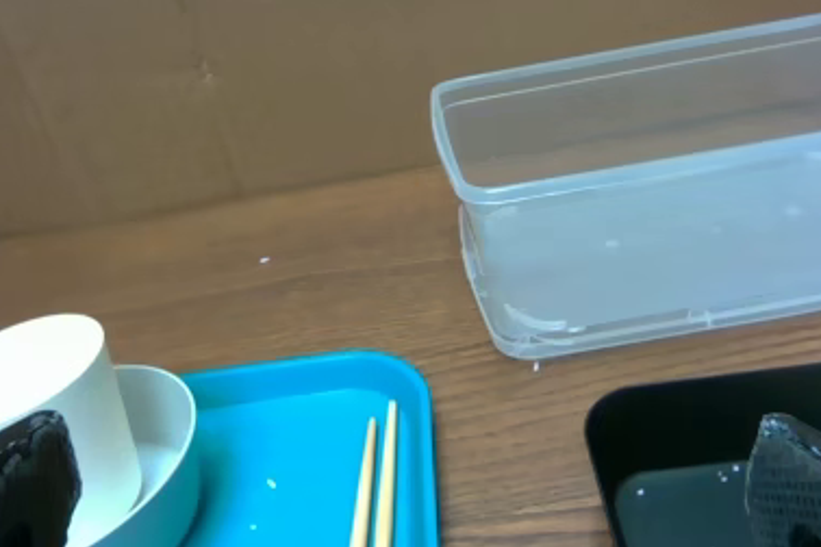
Query: To remove the cup at (35, 367) from the shot by discarding one half, right or left, which half goes?
Result: left
Query: Sweeping right in the camera image, does the gripper travel away from or toward the cup at (35, 367)?
Result: away from
Query: If every pixel's x were replaced by width minus x, which side would the teal tray at (287, 411) land on, right or left?
Result: right
Query: If a pan meant to centre the teal tray at (287, 411) went the wrong way, which edge of the view would the teal tray at (287, 411) drift toward, left or right?
Result: left
